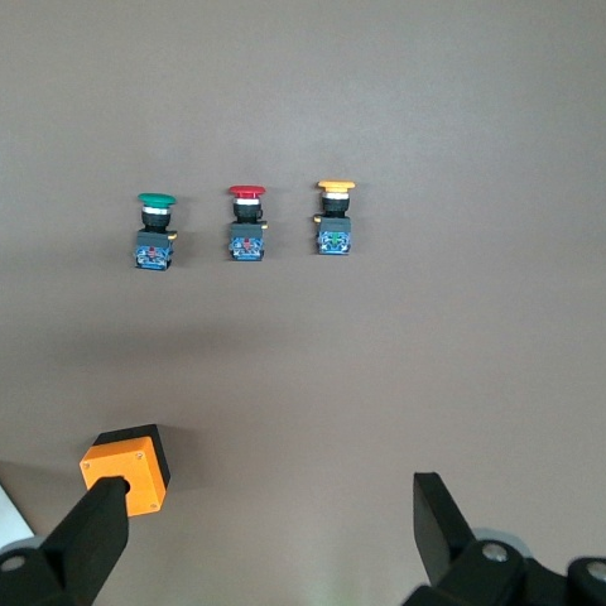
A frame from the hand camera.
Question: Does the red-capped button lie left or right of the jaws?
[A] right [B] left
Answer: B

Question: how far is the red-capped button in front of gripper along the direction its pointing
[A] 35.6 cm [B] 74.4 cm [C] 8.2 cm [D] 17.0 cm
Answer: A

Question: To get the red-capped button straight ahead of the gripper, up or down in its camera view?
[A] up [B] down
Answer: A

